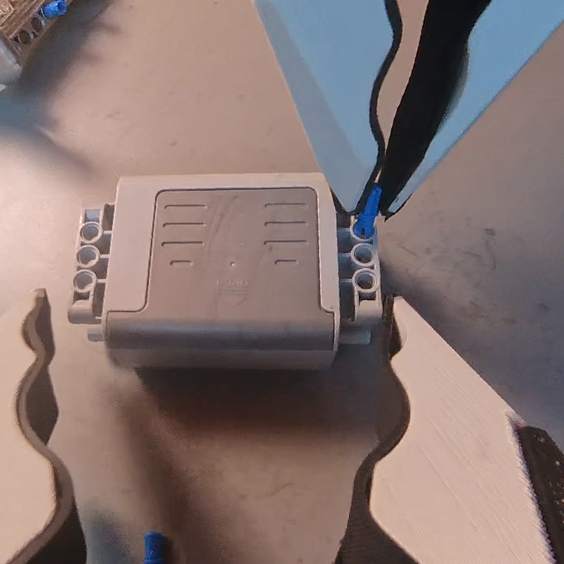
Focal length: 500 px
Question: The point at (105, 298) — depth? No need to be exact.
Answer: The depth is 13 cm.

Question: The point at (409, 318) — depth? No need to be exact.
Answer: The depth is 12 cm.

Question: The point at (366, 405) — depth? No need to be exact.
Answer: The depth is 16 cm.

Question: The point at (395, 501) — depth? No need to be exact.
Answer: The depth is 7 cm.

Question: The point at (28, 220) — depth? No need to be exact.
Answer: The depth is 18 cm.

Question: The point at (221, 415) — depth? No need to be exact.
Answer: The depth is 15 cm.

